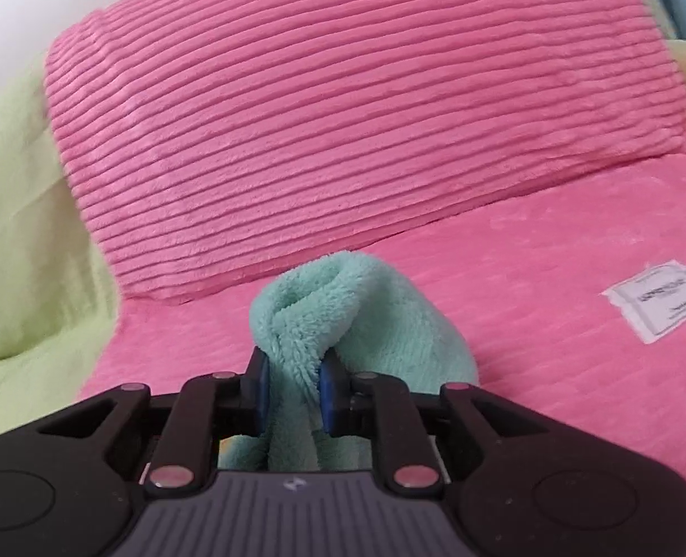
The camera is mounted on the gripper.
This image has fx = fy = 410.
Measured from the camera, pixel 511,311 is 295 millimetres away.
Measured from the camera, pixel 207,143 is 453 millimetres away.
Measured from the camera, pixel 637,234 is 313 millimetres away.
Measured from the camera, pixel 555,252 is 342 millimetres away.
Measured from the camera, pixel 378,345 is 142 millimetres away.
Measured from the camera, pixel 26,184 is 487 millimetres away.
